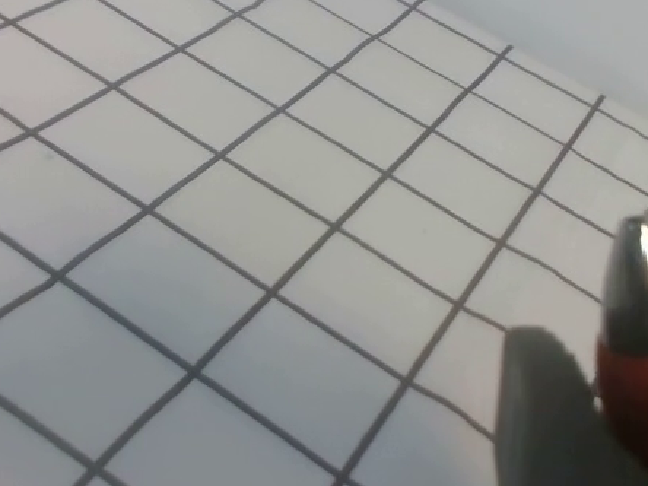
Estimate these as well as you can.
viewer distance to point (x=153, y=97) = 0.306 m
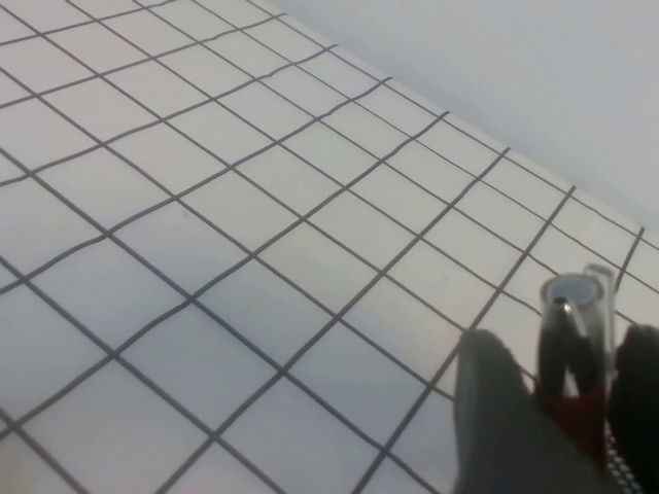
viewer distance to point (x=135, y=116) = 0.317 m
